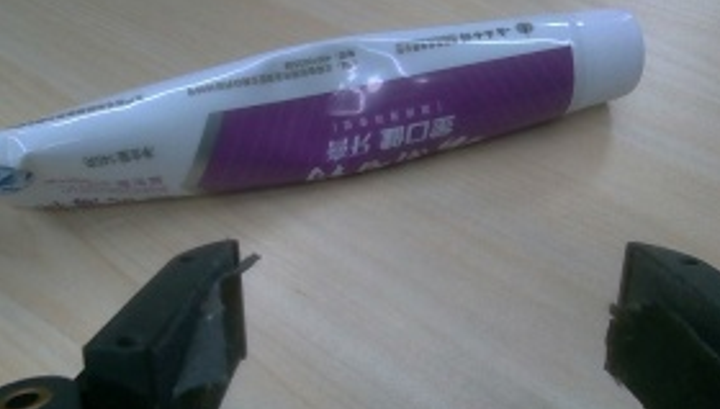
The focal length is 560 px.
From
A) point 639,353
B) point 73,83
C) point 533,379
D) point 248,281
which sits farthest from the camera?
point 73,83

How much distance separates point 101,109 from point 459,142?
97mm

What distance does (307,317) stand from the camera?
14.5 centimetres

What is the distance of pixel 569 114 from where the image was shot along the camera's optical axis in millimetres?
182

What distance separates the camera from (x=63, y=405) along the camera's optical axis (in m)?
0.063

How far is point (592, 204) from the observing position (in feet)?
0.527

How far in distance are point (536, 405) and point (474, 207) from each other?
5.9 cm

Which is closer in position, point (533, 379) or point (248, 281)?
point (533, 379)

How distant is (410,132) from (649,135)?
7.9cm

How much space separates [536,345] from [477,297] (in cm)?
1.9

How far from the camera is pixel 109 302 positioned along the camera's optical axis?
0.150 metres

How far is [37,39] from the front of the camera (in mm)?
221

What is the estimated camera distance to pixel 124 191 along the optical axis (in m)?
0.153

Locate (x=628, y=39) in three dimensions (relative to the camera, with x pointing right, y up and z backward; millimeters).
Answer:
(77, 47, -160)

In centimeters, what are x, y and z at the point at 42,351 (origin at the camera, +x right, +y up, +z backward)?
(-8.2, -3.8, -14.3)

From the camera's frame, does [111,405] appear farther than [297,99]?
No

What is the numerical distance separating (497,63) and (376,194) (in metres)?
0.050

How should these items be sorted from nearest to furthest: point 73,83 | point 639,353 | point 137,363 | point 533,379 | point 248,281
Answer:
point 137,363, point 639,353, point 533,379, point 248,281, point 73,83

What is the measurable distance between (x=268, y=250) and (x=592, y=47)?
0.354ft

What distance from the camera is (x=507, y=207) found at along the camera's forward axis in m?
0.162

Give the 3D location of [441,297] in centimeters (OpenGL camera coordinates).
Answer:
(2.2, -2.5, -14.6)

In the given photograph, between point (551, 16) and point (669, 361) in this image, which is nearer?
point (669, 361)

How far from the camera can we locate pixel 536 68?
6.16 inches
